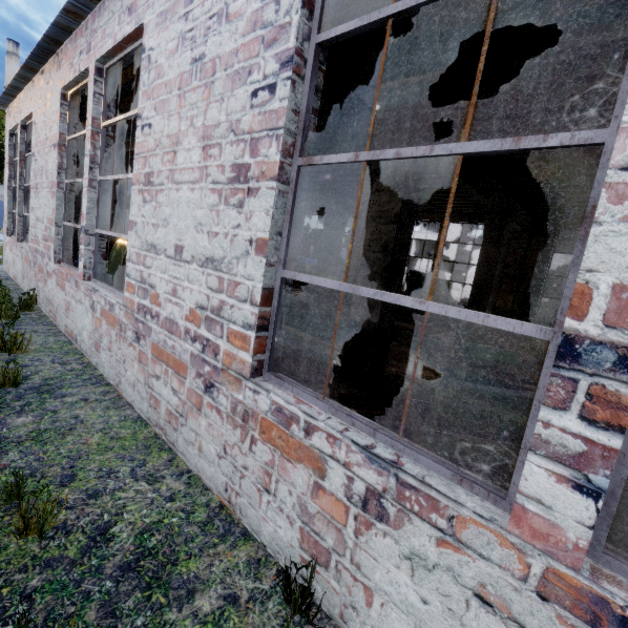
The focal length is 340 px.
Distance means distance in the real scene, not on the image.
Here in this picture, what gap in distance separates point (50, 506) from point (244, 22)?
3603mm

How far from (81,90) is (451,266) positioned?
72.7ft

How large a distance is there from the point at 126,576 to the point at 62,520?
686mm

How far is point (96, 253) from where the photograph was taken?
525 cm

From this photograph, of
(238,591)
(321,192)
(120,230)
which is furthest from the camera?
(120,230)

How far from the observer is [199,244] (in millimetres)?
2934

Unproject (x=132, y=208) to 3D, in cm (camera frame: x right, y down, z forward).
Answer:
(-211, -123, 388)

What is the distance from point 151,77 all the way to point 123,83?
358 cm

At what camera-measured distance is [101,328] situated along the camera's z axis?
467 cm

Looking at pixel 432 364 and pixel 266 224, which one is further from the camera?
pixel 432 364

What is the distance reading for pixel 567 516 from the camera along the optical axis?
127 cm

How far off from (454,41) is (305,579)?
5.24 meters

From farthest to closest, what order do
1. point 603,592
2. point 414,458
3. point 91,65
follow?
point 91,65 → point 414,458 → point 603,592

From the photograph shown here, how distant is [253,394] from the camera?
248 centimetres

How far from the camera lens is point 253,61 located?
239 centimetres

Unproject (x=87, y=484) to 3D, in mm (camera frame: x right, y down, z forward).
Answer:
(-1817, 1369, 2716)

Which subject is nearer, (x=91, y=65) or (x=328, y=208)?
(x=91, y=65)

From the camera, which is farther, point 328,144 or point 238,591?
point 328,144

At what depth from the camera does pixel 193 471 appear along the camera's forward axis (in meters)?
3.07

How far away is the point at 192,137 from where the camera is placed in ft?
9.74

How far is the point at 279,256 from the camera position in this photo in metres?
2.43

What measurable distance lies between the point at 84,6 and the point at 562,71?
6.41 metres

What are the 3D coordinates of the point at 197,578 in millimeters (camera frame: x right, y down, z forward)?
(-727, 1652, 2136)
